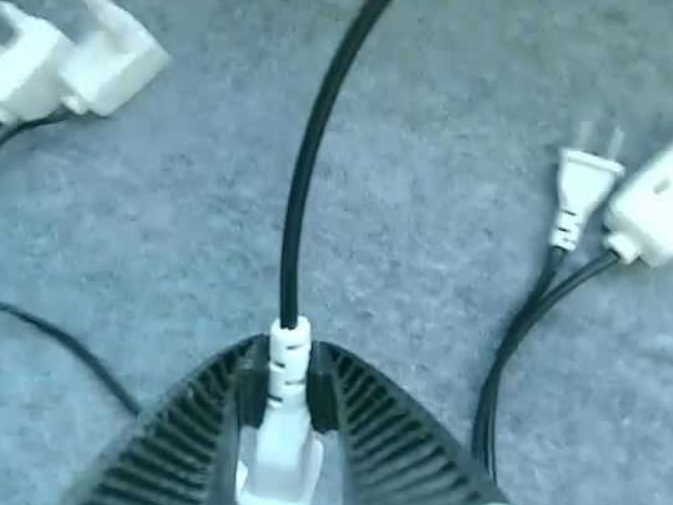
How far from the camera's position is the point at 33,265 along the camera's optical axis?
0.939ft

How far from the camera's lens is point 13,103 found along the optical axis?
0.29 m

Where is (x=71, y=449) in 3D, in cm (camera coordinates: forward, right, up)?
(25.6, -12.0, -8.9)

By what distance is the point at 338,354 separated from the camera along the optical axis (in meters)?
0.12

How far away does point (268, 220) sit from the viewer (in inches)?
10.34

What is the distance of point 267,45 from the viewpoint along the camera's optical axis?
28.8 cm

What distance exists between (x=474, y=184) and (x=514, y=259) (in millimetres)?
37

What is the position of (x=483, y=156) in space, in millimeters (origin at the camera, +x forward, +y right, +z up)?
(247, 64, 42)

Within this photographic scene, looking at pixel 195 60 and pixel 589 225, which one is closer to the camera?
pixel 589 225

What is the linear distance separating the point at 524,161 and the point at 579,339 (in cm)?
7.7

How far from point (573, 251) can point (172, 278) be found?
178 millimetres

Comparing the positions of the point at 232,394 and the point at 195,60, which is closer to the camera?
the point at 232,394

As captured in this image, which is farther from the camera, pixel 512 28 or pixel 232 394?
pixel 512 28

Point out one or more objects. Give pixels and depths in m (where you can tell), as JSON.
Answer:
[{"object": "held plug", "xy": [280, 453], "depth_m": 0.122}, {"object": "stiff black cord", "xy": [318, 138]}, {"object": "loose plug", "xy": [579, 178], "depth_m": 0.225}, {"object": "light outlet socket", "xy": [669, 209], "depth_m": 0.206}]

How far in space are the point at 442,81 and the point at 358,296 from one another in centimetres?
10.7

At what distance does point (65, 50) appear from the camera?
0.942 feet

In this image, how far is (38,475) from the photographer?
10.08 inches

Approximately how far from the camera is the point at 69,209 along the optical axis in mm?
290
